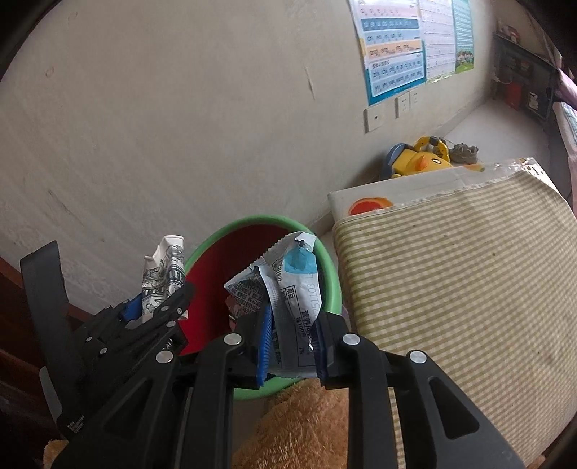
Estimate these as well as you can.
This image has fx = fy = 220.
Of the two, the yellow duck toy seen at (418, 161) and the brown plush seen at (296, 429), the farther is the yellow duck toy.
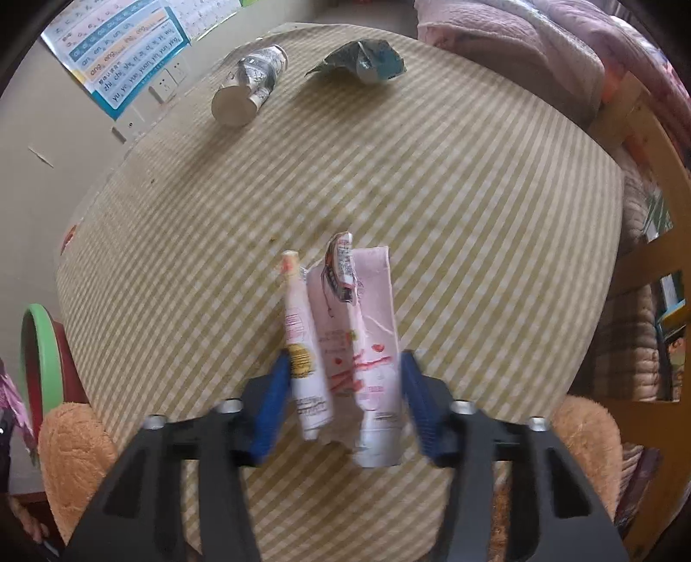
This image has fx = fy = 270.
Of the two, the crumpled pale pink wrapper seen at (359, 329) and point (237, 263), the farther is point (237, 263).
